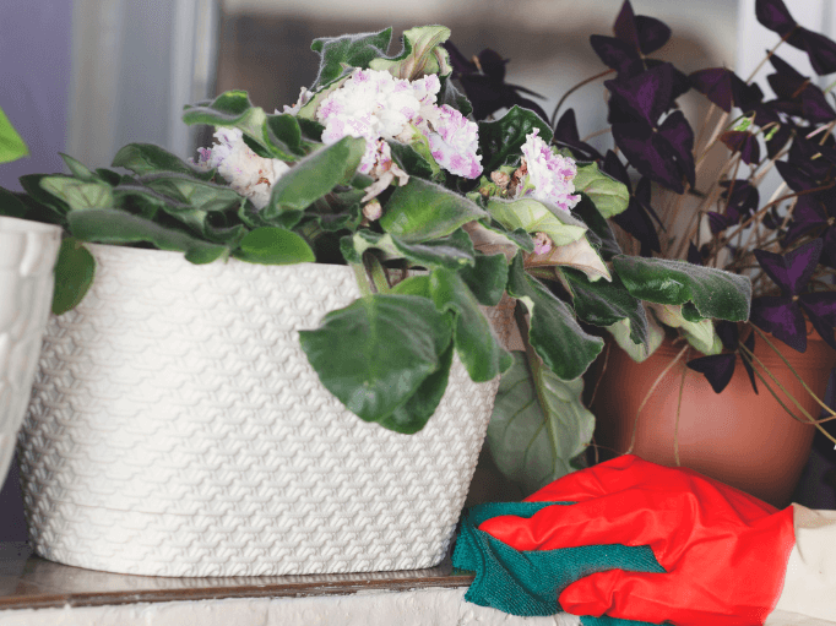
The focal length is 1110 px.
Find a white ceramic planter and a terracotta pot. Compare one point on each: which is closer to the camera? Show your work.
White ceramic planter: pixel (227, 431), depth ≈ 55.0 cm
Terracotta pot: pixel (711, 417), depth ≈ 73.9 cm
Compare the depths: 55.0 < 73.9
Answer: white ceramic planter
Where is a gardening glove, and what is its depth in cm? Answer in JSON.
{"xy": [766, 565], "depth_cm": 60.3}
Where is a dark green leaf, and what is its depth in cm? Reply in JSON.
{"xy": [131, 230], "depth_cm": 51.7}
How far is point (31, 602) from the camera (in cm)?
51.8
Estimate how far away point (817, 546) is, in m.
0.61
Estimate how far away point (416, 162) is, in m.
0.58
